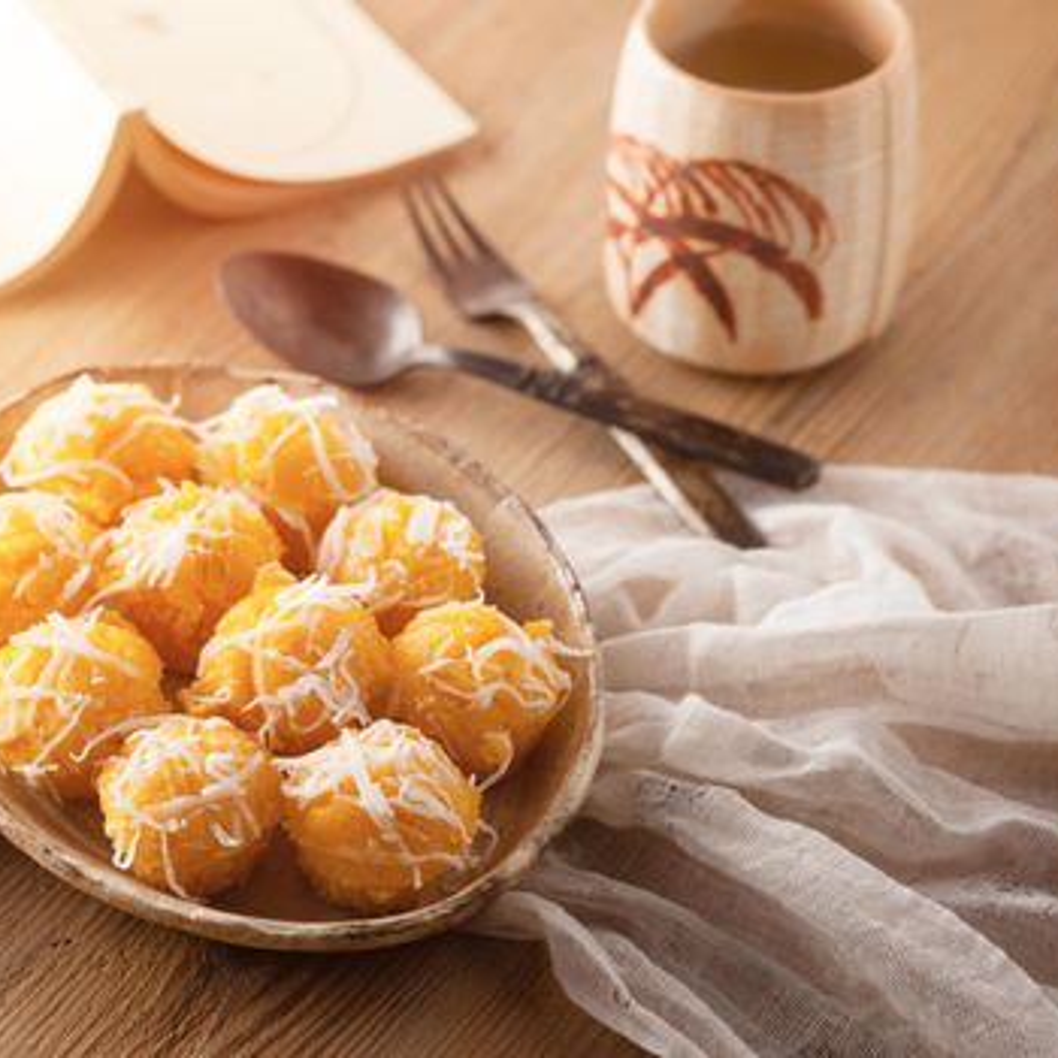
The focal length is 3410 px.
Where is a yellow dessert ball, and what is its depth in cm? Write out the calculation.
Location: (294, 663)
Opposite edges: (182, 696), (388, 645)
Size in pixels = sqrt((388 - 182)^2 + (696 - 645)^2) = 212 px
True size: about 4.5 cm
Distance = focal length * true size / size in pixels = 3410 * 4.5 / 212 = 72.4 cm
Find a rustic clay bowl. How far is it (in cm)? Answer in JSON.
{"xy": [279, 875], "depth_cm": 72.2}
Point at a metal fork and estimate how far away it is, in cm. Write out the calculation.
Location: (563, 352)
Opposite edges: (403, 188), (748, 545)
Size in pixels = sqrt((748 - 403)^2 + (545 - 188)^2) = 496 px
True size: about 13.1 cm
Distance = focal length * true size / size in pixels = 3410 * 13.1 / 496 = 90.1 cm
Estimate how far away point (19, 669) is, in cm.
71.9
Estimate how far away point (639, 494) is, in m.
0.84
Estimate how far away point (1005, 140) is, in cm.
96.0
